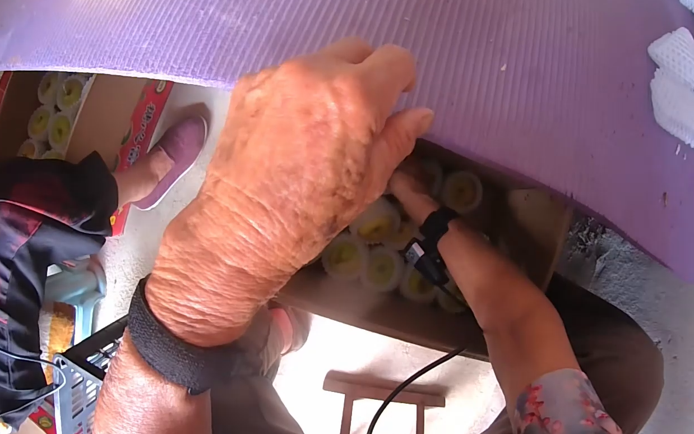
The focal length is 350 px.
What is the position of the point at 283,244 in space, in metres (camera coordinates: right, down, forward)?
(-0.024, 0.010, 0.127)

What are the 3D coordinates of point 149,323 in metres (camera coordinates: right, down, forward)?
(-0.084, 0.043, 0.124)

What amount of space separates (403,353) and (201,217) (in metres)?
0.631

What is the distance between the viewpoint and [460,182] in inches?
23.40

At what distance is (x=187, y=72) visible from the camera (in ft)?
0.732

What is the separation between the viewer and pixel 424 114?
0.161 meters

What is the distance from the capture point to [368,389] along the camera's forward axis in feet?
2.078

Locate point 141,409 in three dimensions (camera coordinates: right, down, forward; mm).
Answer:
(-101, 92, 127)

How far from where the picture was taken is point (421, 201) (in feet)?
1.430

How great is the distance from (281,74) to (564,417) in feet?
0.830

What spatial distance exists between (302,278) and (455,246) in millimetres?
311

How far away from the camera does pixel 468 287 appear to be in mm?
344

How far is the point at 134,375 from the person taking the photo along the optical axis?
4.94 inches

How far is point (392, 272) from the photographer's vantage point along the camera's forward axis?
0.594m

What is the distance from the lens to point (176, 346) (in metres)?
0.120

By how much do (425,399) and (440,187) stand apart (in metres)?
0.429
